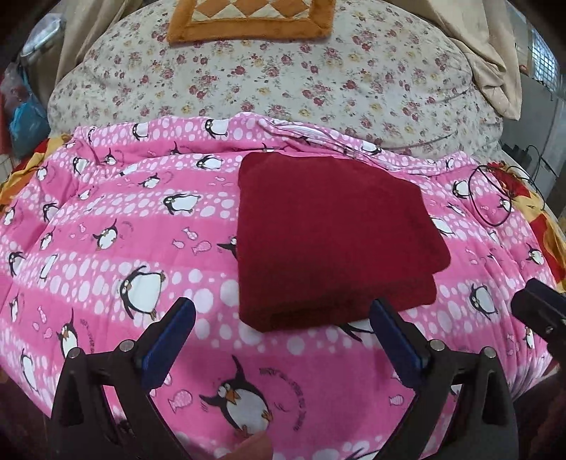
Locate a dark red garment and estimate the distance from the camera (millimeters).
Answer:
[329, 240], 168 millimeters

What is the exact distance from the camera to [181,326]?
0.089 m

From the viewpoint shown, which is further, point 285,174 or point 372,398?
point 285,174

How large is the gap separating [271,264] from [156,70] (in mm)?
555

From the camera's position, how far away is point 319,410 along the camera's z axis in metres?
0.114

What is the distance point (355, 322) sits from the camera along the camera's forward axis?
0.158m

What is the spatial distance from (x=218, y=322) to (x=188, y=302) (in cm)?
6.6

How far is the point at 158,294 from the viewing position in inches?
6.37

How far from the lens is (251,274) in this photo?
0.156 meters

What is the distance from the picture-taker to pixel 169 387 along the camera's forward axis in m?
0.116

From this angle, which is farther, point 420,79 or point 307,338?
point 420,79

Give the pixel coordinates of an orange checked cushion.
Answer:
[251,17]

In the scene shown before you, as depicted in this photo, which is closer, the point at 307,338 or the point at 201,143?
the point at 307,338

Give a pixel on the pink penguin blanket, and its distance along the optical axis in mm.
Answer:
[123, 219], 232 mm

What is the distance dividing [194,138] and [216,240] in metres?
0.271

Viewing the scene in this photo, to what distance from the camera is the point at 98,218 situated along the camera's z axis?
232 millimetres

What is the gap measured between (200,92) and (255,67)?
0.135 metres

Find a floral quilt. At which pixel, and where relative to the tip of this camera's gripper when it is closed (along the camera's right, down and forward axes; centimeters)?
(283,77), offset (0.1, -38.7, 25.6)

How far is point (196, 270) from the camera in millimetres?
186

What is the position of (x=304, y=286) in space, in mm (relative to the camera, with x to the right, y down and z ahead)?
(15, 34, 146)

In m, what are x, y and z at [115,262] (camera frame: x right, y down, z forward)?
(-0.179, 0.026, 0.180)
